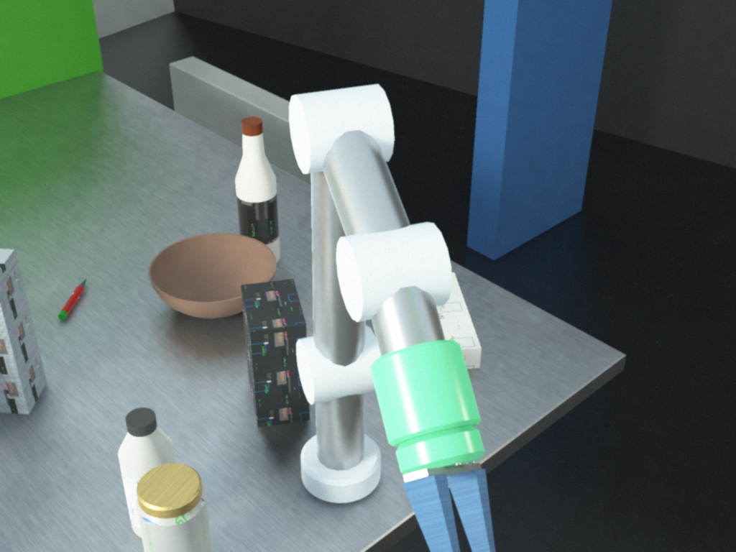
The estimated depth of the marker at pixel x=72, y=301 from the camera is 4.5 ft.
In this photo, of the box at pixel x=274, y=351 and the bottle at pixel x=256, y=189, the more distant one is the bottle.
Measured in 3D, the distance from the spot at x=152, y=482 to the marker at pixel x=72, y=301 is 1.8 ft.
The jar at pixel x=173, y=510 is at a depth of 2.9 ft.
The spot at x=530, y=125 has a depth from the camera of 8.6 ft.
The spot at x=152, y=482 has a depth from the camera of 3.0 ft.
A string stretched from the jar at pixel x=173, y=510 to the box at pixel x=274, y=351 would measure 0.9 ft.
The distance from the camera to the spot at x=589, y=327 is 8.3 ft.
